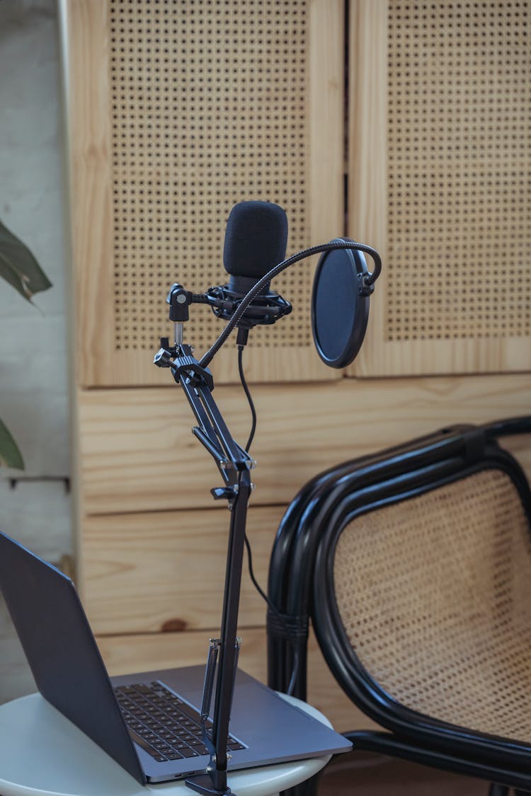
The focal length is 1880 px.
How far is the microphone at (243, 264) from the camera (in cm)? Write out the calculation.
Edge pixels: (239, 203), (245, 345)
Real size across the view ≈ 16.3 cm
Apparent size = √((245 − 239)² + (345 − 203)²) = 142 px
Depth = focal length × real size / apparent size = 1880 × 16.3 / 142 = 215.8 cm
